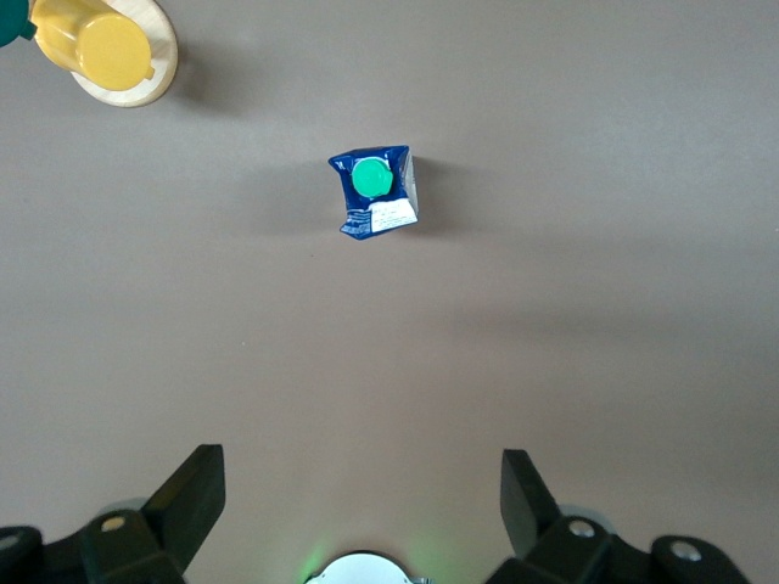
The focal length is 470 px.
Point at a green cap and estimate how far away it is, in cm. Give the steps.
Pixel: (371, 175)
Opposite edges: (352, 177), (392, 177)
Apparent size = 392 - 352 = 40 px
Physical size ≈ 3.3 cm
Depth = focal length · physical size / apparent size = 470 · 3.3 / 40 = 38.8 cm
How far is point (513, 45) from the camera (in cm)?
53.9
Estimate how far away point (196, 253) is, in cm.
60.7
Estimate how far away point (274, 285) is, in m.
0.615
